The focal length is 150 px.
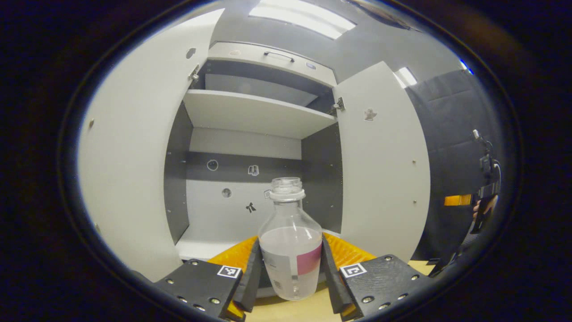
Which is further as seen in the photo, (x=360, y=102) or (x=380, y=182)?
(x=360, y=102)

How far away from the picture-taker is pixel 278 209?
0.12 meters

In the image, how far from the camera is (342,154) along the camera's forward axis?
1.481 ft

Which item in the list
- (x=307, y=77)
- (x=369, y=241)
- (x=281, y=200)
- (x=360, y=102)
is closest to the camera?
(x=281, y=200)

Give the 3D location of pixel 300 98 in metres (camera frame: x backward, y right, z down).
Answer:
(-0.589, 0.069, -0.340)

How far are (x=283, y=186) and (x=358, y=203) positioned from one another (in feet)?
1.16

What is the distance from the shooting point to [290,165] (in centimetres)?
65.8

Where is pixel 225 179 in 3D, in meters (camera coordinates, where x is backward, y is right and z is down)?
(-0.527, -0.240, 0.070)

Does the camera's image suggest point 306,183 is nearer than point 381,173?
No

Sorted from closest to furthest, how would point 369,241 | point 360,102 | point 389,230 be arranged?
point 389,230, point 369,241, point 360,102

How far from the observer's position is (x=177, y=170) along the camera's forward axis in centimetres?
34.4

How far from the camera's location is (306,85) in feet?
1.60

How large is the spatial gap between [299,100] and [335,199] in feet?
1.69

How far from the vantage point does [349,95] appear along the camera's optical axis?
1.353ft

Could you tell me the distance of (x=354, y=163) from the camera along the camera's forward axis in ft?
1.32

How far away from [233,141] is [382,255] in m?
0.70

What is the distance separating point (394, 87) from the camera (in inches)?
10.06

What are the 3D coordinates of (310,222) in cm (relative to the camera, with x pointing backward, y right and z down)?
(-11.8, 2.2, 6.1)

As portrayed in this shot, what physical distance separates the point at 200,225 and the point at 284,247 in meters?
0.53

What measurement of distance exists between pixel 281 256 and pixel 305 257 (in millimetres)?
20

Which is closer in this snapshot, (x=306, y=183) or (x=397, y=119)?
(x=397, y=119)

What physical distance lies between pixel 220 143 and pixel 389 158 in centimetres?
59.0

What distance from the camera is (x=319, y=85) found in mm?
480
